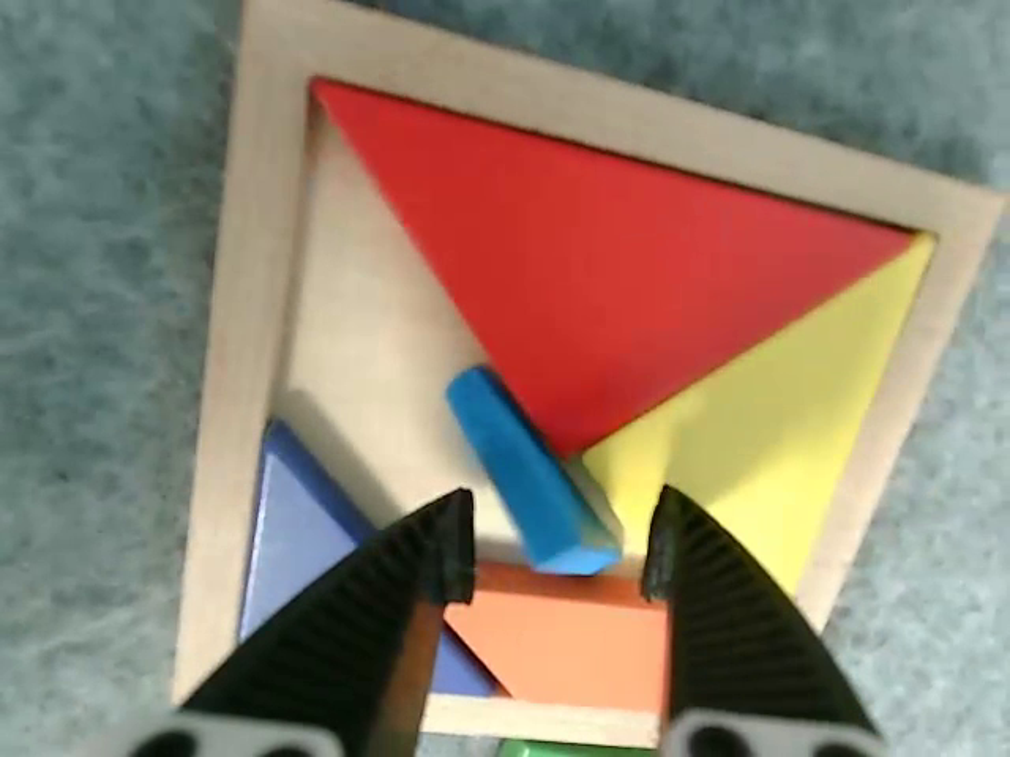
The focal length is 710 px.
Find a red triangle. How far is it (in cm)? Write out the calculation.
Pixel: (608, 276)
Edge pixels: (542, 430), (614, 155)
Size in the image = sqrt((614 - 542)**2 + (430 - 155)**2) = 284 px
True size ~ 4.5 cm
Depth = focal length * true size / size in the image = 710 * 4.5 / 284 = 11.2 cm
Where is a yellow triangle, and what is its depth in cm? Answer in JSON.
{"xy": [755, 440], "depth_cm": 12.5}
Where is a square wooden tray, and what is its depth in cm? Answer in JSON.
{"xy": [286, 306], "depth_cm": 11.0}
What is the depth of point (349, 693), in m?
0.081
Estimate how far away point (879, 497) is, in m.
0.146
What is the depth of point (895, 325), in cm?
12.2
